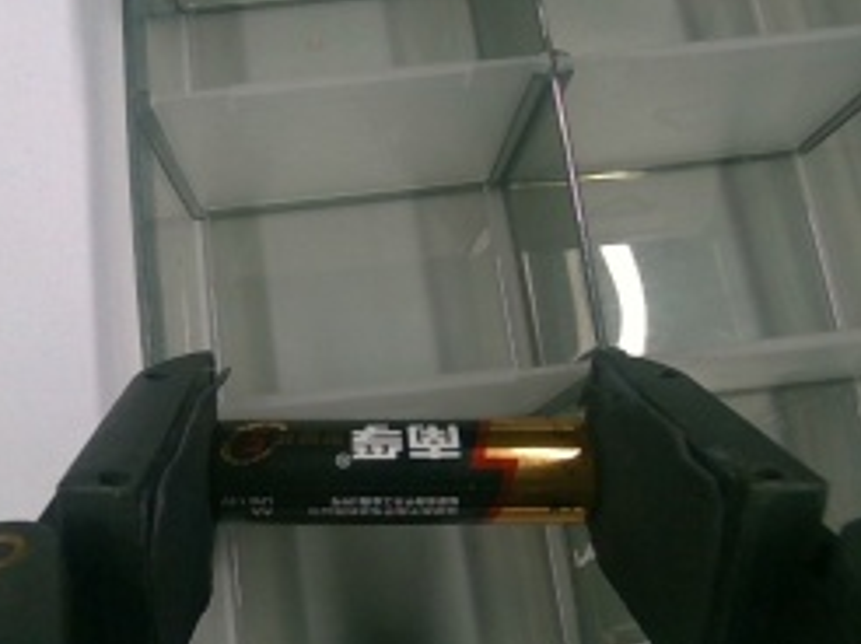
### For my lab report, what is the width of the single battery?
1 centimeter

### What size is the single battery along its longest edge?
4 centimeters

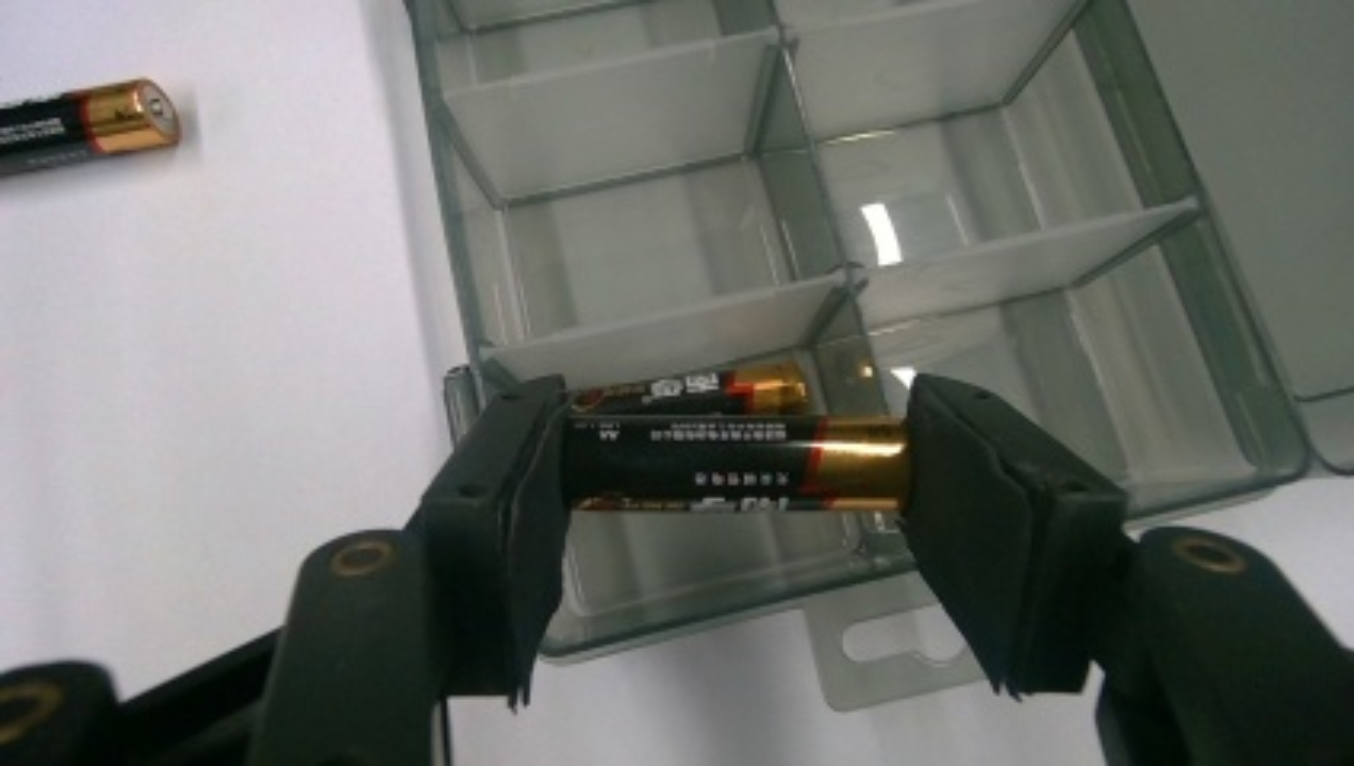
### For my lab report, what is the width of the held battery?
1 centimeter

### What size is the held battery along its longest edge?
4 centimeters

